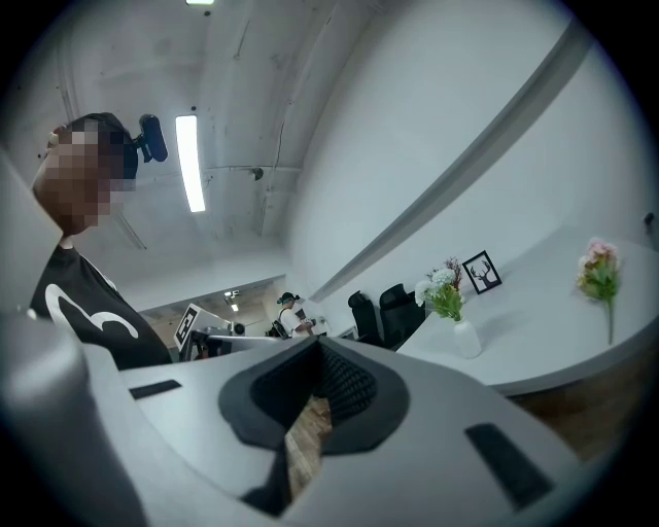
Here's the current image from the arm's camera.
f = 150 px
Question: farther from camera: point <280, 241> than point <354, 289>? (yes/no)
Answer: yes

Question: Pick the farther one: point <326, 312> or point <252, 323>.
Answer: point <252, 323>

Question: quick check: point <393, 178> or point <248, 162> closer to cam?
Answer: point <393, 178>

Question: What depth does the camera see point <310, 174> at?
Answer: 1.94m

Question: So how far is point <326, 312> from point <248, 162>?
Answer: 2.61m

